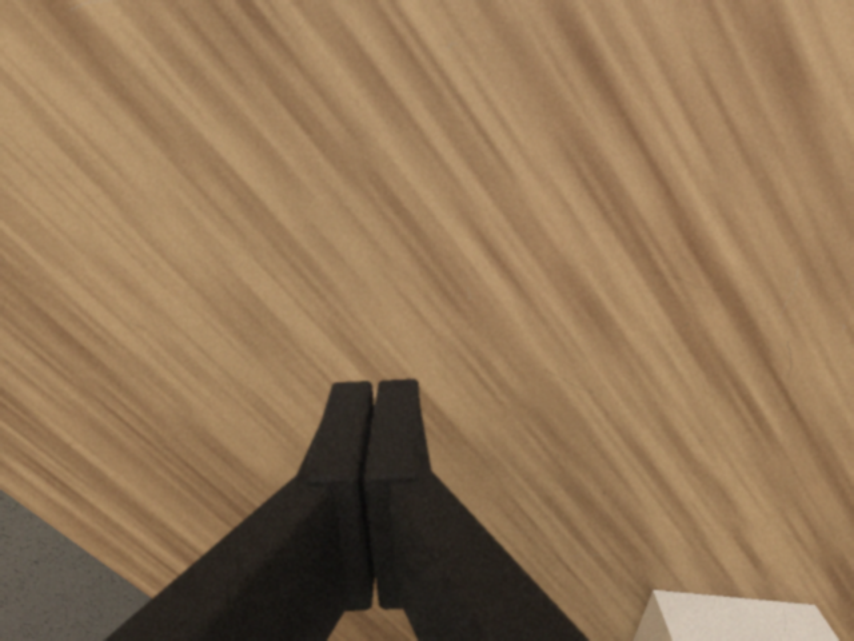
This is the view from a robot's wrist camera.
Input: What is the projected distance from the fingertips to pixel column 679, row 52 along the approach direction (cm)? No need to be exact. Write numbers in words.
Output: three centimetres
Input: What is the projected distance from the fingertips to pixel column 722, row 118 along the approach direction (cm)? No need to be exact. Write numbers in words.
Output: three centimetres
Input: What is the projected distance from the fingertips to pixel column 232, row 150 along the approach direction (cm)? No need to be exact. Write numbers in words.
Output: three centimetres
